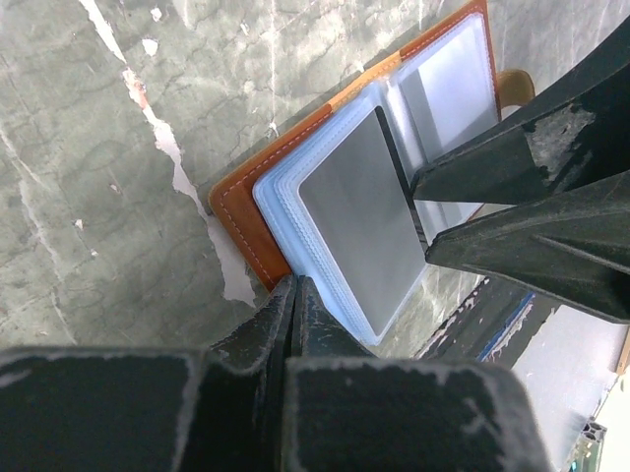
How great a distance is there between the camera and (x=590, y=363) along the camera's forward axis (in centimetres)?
53.1

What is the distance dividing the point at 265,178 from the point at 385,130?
0.188 feet

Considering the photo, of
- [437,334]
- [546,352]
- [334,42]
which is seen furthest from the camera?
[546,352]

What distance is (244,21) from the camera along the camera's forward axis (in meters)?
0.120

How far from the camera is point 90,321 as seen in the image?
0.112m

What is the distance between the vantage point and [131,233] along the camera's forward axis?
11.3 cm

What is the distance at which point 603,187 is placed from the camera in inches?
4.66

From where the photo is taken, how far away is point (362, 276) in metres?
0.159

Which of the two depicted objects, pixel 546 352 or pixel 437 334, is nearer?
pixel 437 334

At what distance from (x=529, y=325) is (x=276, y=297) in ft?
0.965

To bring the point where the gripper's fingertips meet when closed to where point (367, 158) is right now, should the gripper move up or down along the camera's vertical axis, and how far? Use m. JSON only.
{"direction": "up", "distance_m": 0.050}

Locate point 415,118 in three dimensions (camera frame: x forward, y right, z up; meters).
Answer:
(0.164, 0.043, 0.051)

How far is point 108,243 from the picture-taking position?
11.0 centimetres

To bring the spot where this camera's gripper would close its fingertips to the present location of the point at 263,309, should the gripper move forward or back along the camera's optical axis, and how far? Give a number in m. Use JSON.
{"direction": "back", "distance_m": 0.043}

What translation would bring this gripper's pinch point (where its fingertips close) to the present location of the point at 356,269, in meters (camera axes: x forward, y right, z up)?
(0.006, 0.016, 0.006)

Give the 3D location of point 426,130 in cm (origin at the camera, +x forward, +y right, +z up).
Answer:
(17.0, 5.0, 4.8)

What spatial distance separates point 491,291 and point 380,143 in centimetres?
17.6

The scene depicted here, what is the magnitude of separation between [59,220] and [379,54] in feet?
0.429

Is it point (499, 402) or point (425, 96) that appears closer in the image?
point (499, 402)

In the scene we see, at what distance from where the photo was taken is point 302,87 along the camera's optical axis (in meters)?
0.138

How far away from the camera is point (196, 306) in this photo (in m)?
0.132

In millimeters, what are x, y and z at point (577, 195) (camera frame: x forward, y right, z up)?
(122, 84, 14)

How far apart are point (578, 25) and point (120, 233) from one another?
0.322m

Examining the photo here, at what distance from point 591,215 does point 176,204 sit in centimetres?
12.8

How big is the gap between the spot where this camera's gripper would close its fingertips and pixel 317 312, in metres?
0.046

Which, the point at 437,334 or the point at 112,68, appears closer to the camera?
the point at 112,68

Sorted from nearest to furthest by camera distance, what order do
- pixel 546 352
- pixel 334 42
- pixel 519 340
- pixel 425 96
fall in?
pixel 334 42, pixel 425 96, pixel 519 340, pixel 546 352
